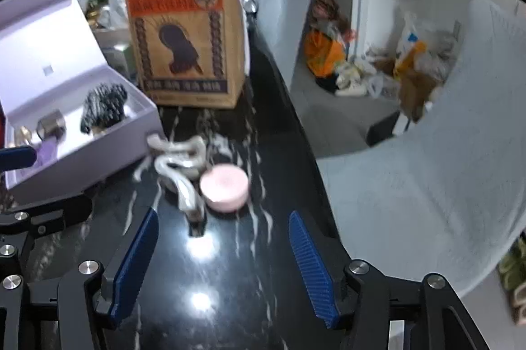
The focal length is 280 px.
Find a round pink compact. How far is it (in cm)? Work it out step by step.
Location: (225, 183)
Edges: (200, 188), (248, 188)
Size in pixels = 248 - 200 = 48 px
Physical size ≈ 4.9 cm
Distance from the camera = focal length * physical size / size in pixels = 280 * 4.9 / 48 = 28.6 cm
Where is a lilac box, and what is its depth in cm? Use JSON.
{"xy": [47, 59], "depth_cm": 44.1}
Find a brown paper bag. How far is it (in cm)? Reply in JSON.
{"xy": [183, 6], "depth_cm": 34.3}
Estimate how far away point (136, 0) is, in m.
0.345
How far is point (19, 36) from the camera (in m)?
0.429
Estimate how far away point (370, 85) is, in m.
1.715
